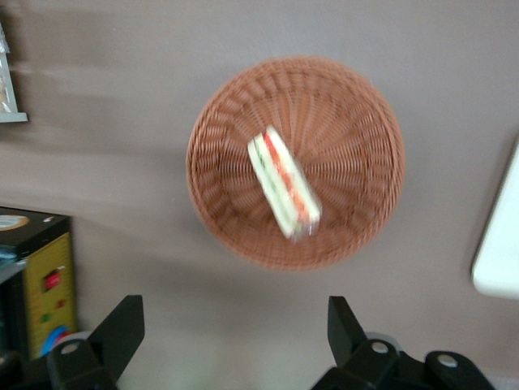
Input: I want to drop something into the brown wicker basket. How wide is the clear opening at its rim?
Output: 27.4 cm
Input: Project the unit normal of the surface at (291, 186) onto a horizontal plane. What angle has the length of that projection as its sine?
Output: 43°
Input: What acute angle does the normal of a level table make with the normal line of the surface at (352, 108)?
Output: 63°
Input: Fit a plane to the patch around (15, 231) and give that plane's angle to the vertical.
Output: 0°
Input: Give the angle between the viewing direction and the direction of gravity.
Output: 17°
